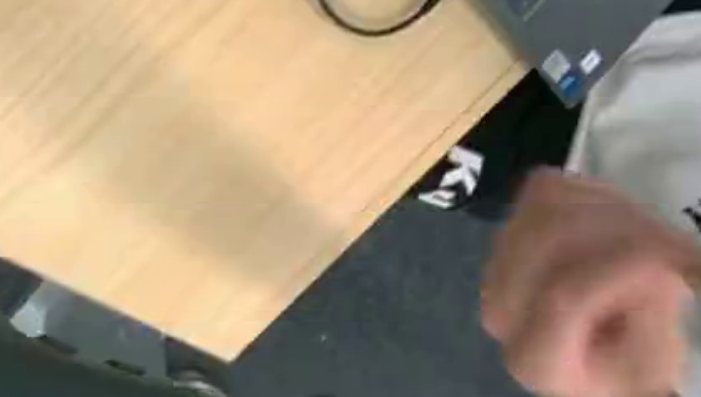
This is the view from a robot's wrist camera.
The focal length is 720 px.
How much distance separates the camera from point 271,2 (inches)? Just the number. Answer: 17.4
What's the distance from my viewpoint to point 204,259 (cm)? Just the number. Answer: 52.1
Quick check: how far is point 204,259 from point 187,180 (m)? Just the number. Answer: 0.066
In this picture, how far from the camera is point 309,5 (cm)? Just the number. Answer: 45.4
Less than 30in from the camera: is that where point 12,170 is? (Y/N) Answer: Y
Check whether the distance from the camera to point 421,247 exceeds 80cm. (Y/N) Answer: Y
